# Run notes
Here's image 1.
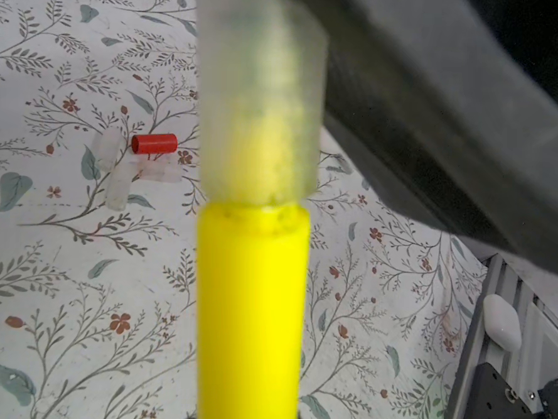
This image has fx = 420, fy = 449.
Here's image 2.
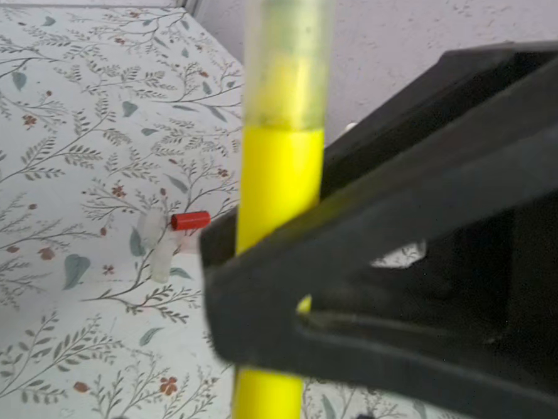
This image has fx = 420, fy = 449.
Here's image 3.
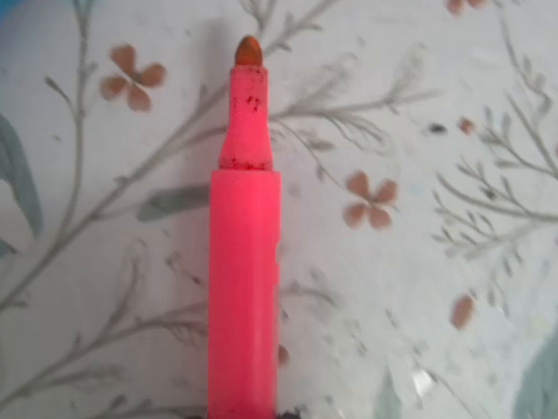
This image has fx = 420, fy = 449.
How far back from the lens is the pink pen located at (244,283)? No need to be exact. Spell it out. Eighty-four millimetres
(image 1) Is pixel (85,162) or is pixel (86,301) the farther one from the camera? Pixel (85,162)
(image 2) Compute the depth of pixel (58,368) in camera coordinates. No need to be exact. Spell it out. Two hundred eighty-three millimetres
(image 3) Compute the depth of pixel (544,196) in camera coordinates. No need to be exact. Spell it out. One hundred fourteen millimetres
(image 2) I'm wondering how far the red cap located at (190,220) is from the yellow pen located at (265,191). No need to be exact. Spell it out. Three hundred fifty-three millimetres
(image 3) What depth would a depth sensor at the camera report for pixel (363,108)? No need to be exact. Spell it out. One hundred four millimetres
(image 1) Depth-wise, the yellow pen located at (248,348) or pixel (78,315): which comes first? The yellow pen located at (248,348)
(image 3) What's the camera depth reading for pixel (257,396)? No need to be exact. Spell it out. Eighty-six millimetres
